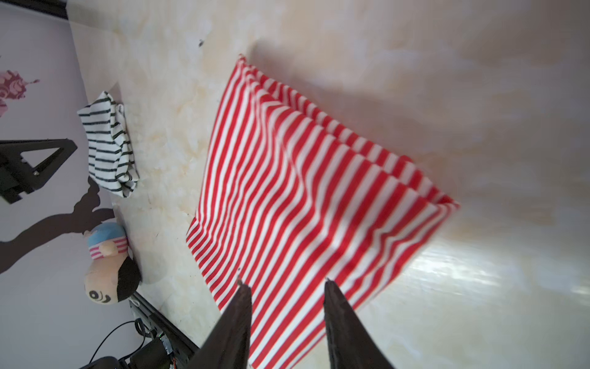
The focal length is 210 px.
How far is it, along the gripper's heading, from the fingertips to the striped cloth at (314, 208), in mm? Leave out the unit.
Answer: 49
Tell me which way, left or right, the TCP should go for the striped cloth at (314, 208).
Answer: right
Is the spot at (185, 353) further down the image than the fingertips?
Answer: yes
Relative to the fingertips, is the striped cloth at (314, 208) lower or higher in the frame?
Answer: higher
